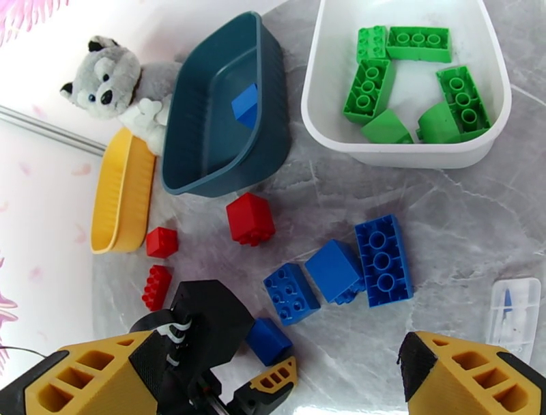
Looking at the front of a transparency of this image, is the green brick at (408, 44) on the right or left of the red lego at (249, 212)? Right
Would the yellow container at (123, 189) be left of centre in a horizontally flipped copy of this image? No
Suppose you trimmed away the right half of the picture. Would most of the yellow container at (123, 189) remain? Yes
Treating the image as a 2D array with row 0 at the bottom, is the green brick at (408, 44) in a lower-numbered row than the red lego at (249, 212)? No
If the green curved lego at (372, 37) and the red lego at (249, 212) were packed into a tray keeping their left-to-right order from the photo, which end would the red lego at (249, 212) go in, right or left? Left
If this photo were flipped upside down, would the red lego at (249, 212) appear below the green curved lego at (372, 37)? No
